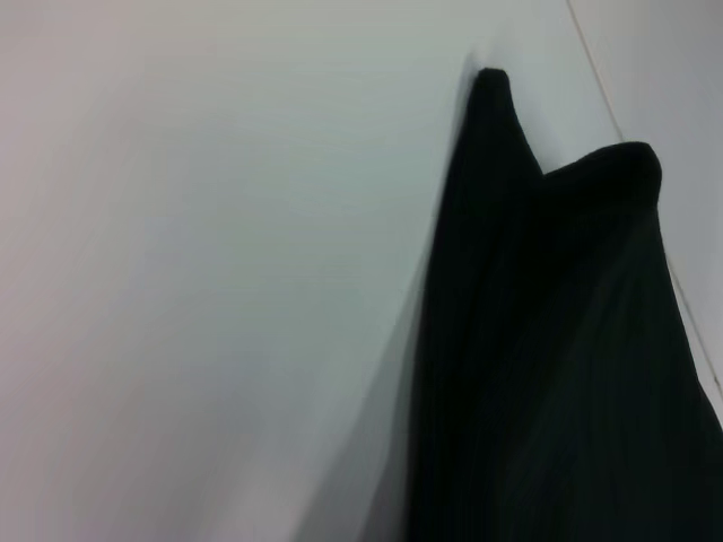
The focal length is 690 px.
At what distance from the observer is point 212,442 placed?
5.95 inches

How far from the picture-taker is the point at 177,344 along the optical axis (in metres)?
0.146

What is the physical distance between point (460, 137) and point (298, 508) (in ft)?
0.492

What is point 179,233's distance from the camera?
0.149 metres

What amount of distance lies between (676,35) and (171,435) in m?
0.578

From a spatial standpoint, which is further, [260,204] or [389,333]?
[389,333]

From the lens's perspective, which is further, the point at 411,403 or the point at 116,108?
the point at 411,403

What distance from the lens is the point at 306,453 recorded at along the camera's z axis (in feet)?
0.572

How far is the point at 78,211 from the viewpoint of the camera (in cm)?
13.1

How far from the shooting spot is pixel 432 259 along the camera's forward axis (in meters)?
0.232

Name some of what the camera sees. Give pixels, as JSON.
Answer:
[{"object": "shirt", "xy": [565, 361]}]

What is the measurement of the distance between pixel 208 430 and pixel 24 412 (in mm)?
40

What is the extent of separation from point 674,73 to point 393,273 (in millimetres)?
454

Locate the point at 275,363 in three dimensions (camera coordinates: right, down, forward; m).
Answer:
(-0.019, 0.022, 0.168)

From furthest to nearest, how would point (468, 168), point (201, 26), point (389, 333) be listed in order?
point (468, 168) → point (389, 333) → point (201, 26)

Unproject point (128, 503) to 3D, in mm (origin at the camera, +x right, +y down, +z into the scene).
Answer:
(-43, 44, 134)

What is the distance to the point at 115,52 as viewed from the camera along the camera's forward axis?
0.140 metres

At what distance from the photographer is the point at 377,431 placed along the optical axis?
0.655 feet
